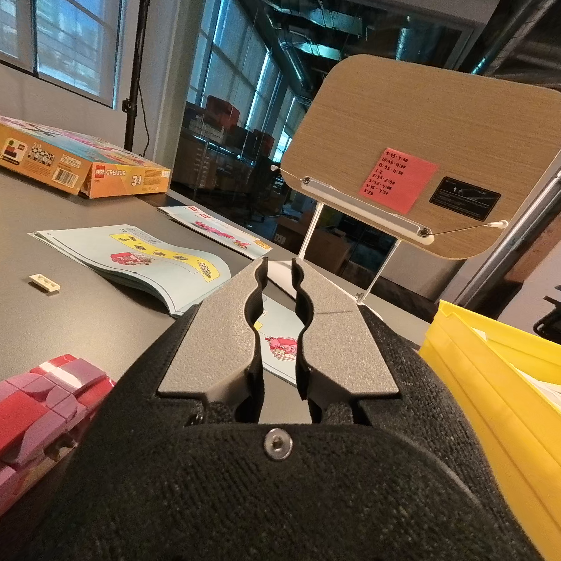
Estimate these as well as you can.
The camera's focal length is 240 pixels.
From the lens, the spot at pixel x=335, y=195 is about 0.36 m away.
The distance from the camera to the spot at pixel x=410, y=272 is 3.71 m.
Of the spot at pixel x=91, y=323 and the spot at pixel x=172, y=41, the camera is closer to the spot at pixel x=91, y=323.
